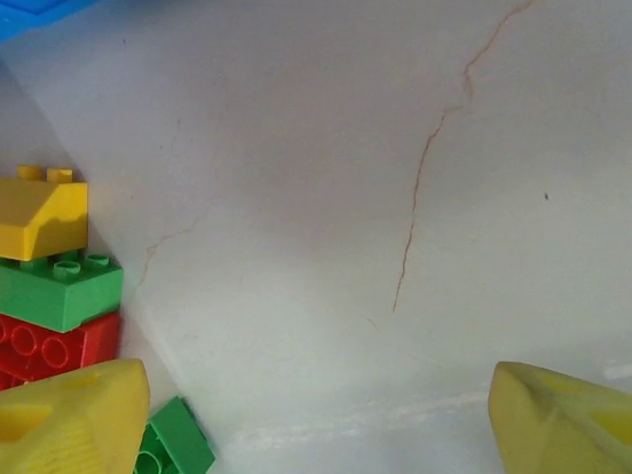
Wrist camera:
From where the picture was taken, the yellow brick at (24, 216) is about 166 millimeters away.
The green brick at (173, 451) is at a depth of 174 millimeters.
Measured from the camera, point (554, 16) is 139 millimeters away.
When point (424, 26) and point (182, 460) are compared by camera distance, the farther is point (182, 460).
The range from the camera to point (562, 218) is 147 millimeters.
